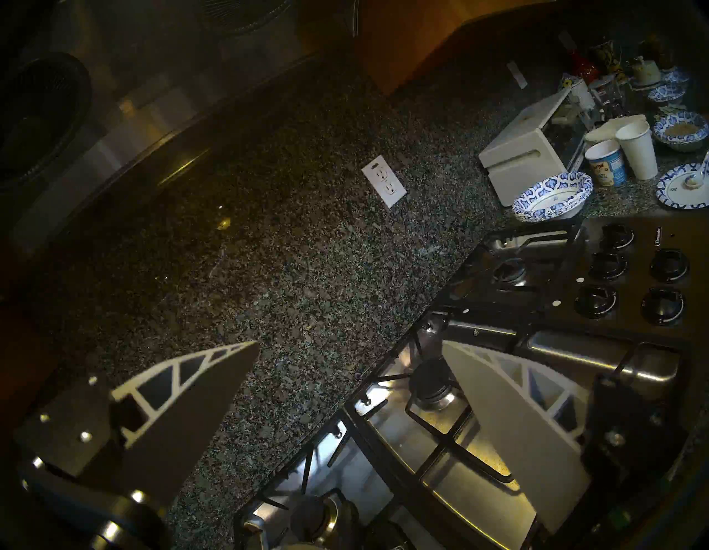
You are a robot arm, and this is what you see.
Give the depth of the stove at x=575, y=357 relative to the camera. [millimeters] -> Roughly 319 mm from the viewpoint.
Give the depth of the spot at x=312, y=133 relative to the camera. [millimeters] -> Roughly 564 mm from the viewpoint.
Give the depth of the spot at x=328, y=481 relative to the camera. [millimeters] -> Roughly 402 mm from the viewpoint.
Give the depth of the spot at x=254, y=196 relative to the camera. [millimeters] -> Roughly 520 mm from the viewpoint.
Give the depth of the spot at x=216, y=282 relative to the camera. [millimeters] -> Roughly 493 mm from the viewpoint.
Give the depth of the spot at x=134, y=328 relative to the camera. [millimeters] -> Roughly 435 mm from the viewpoint.
